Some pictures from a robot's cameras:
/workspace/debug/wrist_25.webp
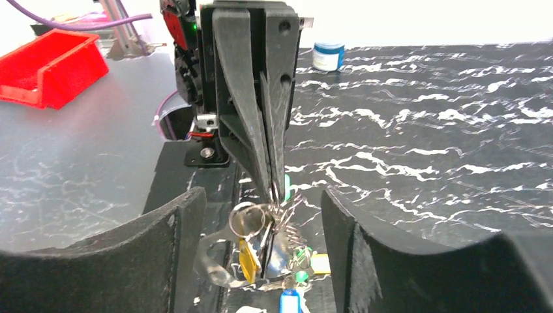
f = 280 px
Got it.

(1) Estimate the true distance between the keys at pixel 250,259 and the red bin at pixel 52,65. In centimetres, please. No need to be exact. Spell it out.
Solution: Fifty-five centimetres.
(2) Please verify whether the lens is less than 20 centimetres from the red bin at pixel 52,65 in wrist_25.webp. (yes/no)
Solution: No.
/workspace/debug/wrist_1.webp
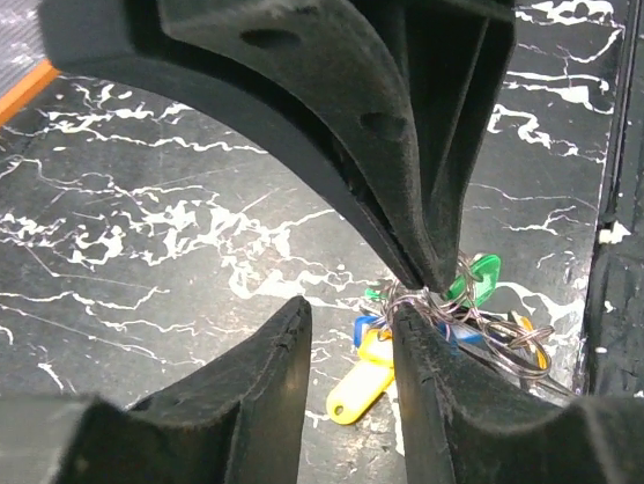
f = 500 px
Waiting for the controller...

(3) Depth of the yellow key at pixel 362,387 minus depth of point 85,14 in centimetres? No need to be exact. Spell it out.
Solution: Twenty-one centimetres.
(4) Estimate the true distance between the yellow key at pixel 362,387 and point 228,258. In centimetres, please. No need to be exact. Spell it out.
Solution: Thirteen centimetres.
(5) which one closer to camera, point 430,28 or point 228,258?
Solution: Point 430,28.
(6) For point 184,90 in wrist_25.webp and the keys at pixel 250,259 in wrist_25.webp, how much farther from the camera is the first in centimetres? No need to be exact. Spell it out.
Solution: Twenty-two centimetres.
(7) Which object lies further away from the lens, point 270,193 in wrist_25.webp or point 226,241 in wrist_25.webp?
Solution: Point 226,241 in wrist_25.webp.
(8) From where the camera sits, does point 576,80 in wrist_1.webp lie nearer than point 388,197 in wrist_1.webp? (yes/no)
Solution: No.
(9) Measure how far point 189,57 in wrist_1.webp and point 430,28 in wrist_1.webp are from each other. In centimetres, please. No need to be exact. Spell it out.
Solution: Six centimetres.
